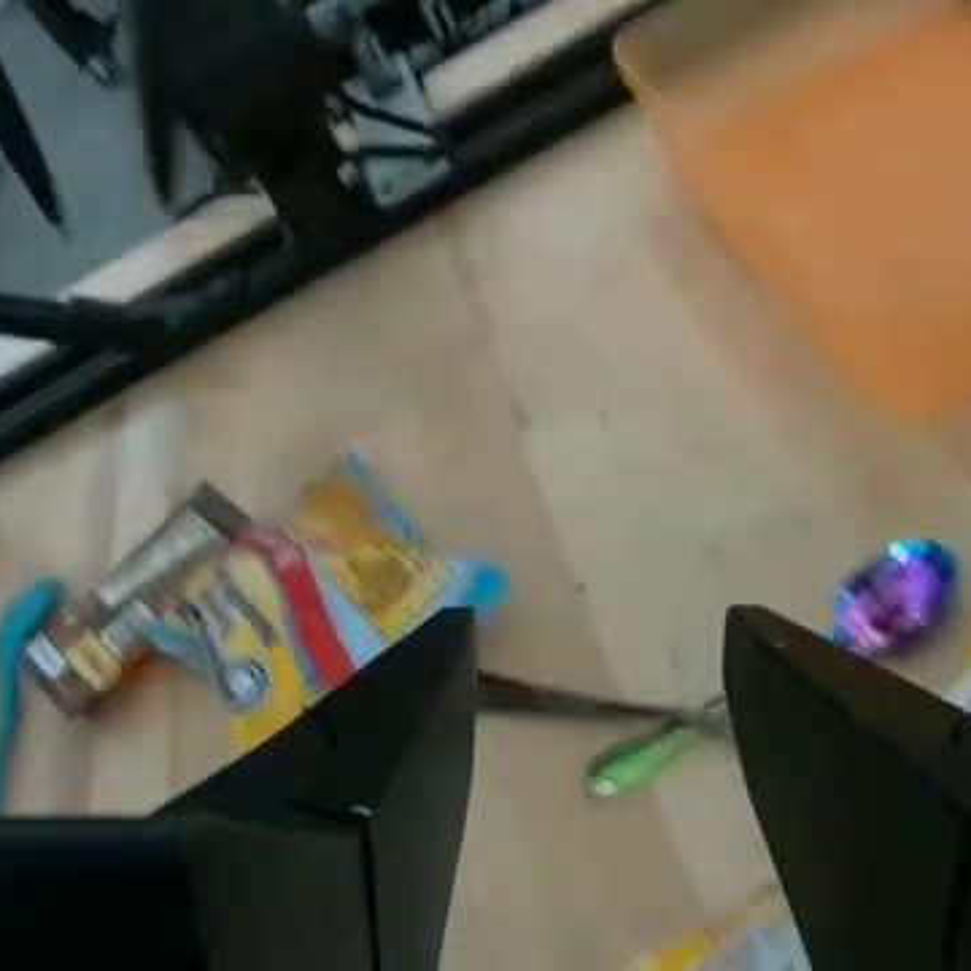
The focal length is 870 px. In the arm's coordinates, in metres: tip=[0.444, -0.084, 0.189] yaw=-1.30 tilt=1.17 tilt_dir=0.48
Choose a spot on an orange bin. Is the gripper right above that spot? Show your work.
Orange bin: at (872, 122)
Spot straight below the gripper: below the image
Offset right in the image ≈ 0.109 m
Offset up in the image ≈ 0.358 m
Image right, in the arm's axes = (cos(yaw), sin(yaw)) = (cos(-1.30), sin(-1.30)) = (0.267, -0.964)
Image up, in the arm's axes = (-sin(yaw), cos(yaw)) = (0.964, 0.267)
Move = offset right × image right + offset up × image up = 0.109 × (0.267, -0.964) + 0.358 × (0.964, 0.267) = (0.374, -0.009) m
New position = tip + move = (0.444, -0.084) + (0.374, -0.009) = (0.818, -0.093) m
Length of the move = √(0.374² + (-0.009)²) = 0.374 m
Lined up (within 0.02 m)? 0.374 ≥ 0.02, so no
